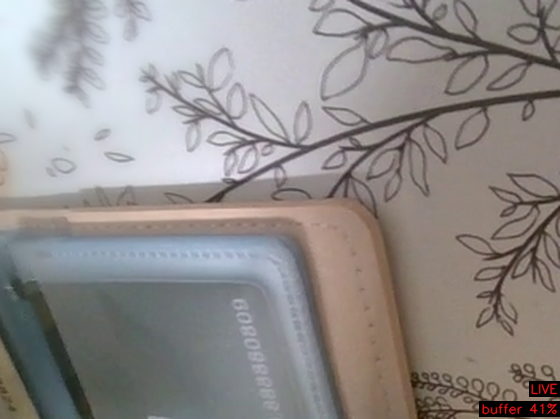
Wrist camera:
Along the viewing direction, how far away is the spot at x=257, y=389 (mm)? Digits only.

101

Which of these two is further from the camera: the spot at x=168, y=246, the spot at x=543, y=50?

spot at x=168, y=246

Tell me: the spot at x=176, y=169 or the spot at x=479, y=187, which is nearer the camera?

spot at x=479, y=187

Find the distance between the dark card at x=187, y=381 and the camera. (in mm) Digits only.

109

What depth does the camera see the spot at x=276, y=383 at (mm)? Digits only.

99

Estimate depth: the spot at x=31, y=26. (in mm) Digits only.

107

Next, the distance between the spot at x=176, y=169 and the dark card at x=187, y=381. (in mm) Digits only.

36

